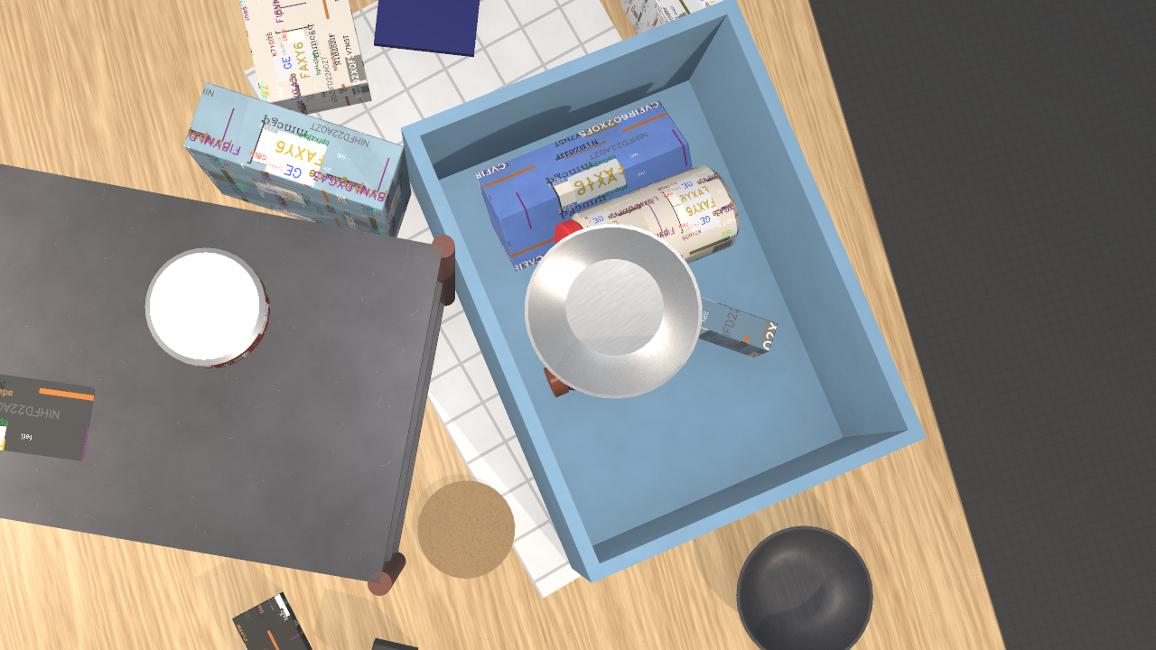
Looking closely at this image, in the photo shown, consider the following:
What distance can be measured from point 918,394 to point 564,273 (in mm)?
396

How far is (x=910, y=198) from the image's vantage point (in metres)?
2.305

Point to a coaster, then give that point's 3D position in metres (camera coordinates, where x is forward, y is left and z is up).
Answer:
(466, 529), at (1.465, 0.104, -0.191)

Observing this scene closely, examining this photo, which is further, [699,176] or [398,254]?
[699,176]

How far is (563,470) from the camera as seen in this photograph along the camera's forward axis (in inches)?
58.20

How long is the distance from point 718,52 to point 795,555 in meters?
0.478

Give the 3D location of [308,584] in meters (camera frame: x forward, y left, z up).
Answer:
(1.454, 0.250, -0.241)

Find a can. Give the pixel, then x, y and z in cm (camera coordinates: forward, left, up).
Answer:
[207,308], at (111.7, 26.4, 1.2)

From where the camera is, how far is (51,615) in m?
1.433

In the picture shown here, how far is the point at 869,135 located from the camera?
2310 millimetres

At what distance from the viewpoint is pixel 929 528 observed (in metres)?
1.504

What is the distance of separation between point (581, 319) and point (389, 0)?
38.3 centimetres

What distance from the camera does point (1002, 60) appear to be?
2337 mm

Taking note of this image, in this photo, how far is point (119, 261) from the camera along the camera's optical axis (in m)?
1.150

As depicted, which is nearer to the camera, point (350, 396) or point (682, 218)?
point (350, 396)

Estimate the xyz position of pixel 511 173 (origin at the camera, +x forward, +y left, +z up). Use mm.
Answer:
(1436, 61, 139)

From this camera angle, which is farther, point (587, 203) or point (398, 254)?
point (587, 203)

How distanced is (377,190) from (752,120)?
1.096ft

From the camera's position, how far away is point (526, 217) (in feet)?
4.623
